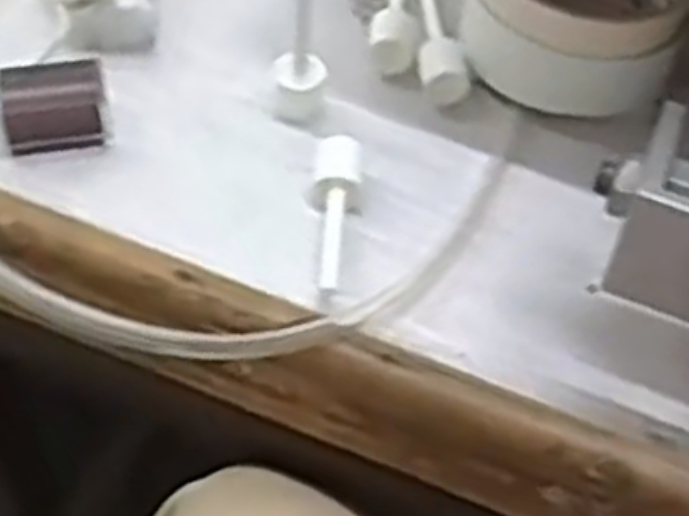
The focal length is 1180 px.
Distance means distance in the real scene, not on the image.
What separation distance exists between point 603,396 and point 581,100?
4.91 inches

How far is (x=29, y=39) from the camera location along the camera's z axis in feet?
1.557

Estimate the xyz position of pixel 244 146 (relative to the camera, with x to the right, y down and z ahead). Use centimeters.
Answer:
(-3.8, -4.3, 45.3)

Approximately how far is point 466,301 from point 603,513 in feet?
0.282

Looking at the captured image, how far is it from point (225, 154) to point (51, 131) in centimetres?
6.5

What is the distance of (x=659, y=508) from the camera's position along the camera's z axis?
38.1cm

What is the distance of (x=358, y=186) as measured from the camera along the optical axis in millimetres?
435

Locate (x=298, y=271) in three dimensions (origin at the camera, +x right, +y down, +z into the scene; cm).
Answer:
(-1.6, 0.5, 41.8)

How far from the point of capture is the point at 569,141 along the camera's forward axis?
46.1 cm

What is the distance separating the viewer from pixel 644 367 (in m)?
0.406

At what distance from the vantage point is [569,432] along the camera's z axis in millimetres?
384

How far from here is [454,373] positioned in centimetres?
39.7

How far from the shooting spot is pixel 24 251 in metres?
0.412

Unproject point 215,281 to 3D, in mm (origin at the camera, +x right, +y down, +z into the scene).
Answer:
(-44, 8, 408)

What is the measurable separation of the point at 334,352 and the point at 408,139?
0.334ft

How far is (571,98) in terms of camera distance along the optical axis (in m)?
0.463

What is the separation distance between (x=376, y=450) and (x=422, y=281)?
0.063 metres

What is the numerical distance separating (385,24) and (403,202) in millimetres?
81
